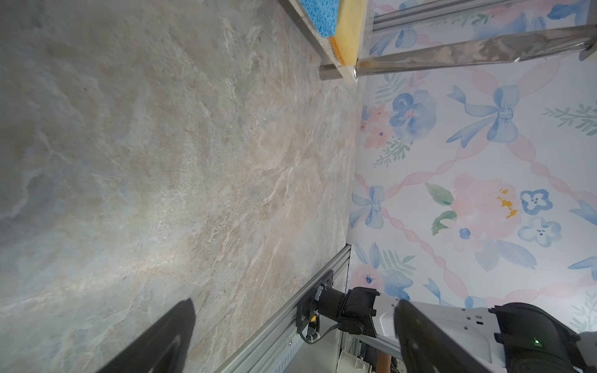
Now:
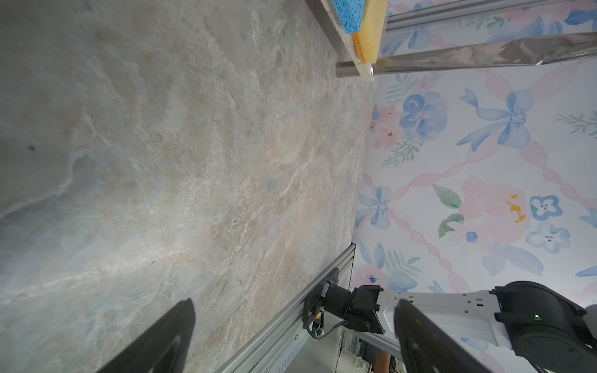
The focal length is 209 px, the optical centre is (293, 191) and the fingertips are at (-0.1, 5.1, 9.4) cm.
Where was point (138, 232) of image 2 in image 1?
[106, 248]
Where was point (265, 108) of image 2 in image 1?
[242, 115]
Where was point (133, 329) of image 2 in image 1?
[105, 348]
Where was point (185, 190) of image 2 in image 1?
[158, 203]
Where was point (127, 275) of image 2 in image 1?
[95, 293]
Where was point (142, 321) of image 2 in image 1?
[115, 338]
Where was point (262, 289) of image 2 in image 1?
[249, 297]
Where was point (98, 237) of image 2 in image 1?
[61, 256]
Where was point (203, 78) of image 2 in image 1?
[171, 89]
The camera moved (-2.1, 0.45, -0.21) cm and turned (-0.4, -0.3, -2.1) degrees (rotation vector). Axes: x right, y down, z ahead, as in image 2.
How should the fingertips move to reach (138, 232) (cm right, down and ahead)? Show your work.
Match in image 1: (106, 248)
Lens distortion: small
Corrected for the turn = (106, 248) rotated by (0.4, 0.3, 2.1) degrees = (106, 239)
Disparity in x = 106 − 138 = -32 px
Pixels from centre = 106 − 293 = -187 px
Depth = (focal length × move right − pixels from centre × move ahead) / disparity = (209 × (-2.1) − (-187) × (-0.21)) / (-32) = (-438.9 − 39.27) / (-32) = -478.17 / (-32) = 14.9 cm
Right of the camera ≈ -11.1 cm
Down from the camera ≈ 2.7 cm
Offset = (right, down, depth) − fingertips = (-11.1, 2.7, 14.9) − (-0.1, 5.1, 9.4) = (-11.0, -2.4, 5.5) cm
Would the fingertips close on that exact spot? no
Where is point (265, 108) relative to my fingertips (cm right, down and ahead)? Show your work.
Match in image 1: (242, 115)
Lens distortion: small
Corrected for the turn = (242, 115) rotated by (0.4, 0.3, 2.1) degrees = (246, 112)
Disparity in x = 246 − 265 = -19 px
Pixels from centre = 246 − 293 = -47 px
Depth = (focal length × move right − pixels from centre × move ahead) / disparity = (209 × (-2.1) − (-47) × (-0.21)) / (-19) = (-438.9 − 9.87) / (-19) = -448.77 / (-19) = 23.6 cm
Right of the camera ≈ -3.3 cm
Down from the camera ≈ -8.8 cm
Offset = (right, down, depth) − fingertips = (-3.3, -8.8, 23.6) − (-0.1, 5.1, 9.4) = (-3.2, -13.9, 14.2) cm
Would the fingertips close on that exact spot? no
